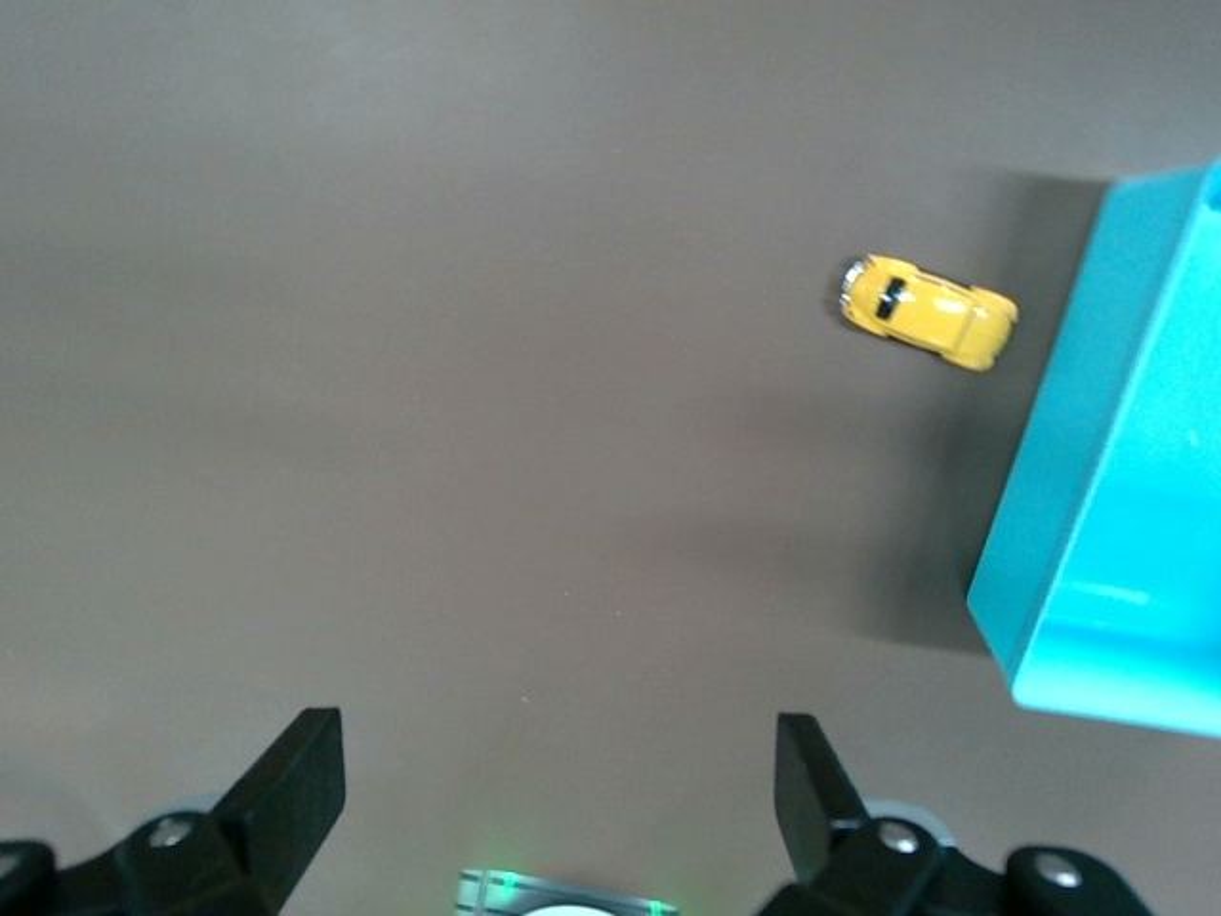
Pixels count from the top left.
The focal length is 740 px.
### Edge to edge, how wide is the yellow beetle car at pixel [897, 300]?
43 millimeters.

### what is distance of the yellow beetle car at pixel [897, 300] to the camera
449 millimeters.

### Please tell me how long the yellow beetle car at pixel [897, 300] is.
107 millimeters.

